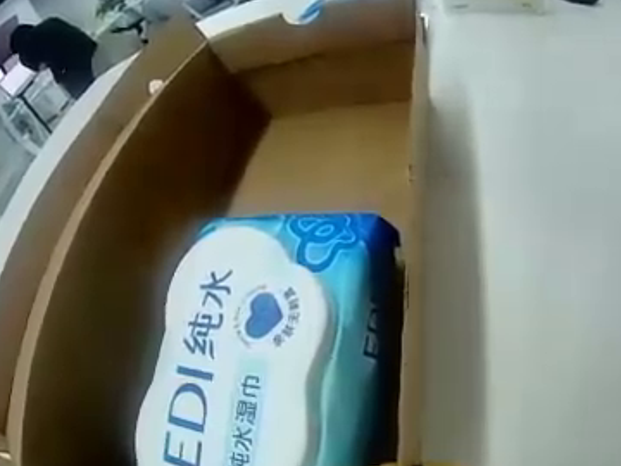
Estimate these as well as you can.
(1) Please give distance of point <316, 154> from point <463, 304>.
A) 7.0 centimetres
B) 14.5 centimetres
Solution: B
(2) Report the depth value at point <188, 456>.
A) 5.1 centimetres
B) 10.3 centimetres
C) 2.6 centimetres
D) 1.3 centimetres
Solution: B
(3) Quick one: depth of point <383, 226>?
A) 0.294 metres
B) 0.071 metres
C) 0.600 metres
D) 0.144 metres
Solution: D
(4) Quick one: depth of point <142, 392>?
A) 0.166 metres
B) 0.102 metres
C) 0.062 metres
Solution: A
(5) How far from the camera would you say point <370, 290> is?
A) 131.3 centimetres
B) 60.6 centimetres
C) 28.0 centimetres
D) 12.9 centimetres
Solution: D
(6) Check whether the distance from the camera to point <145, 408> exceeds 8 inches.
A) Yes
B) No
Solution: B
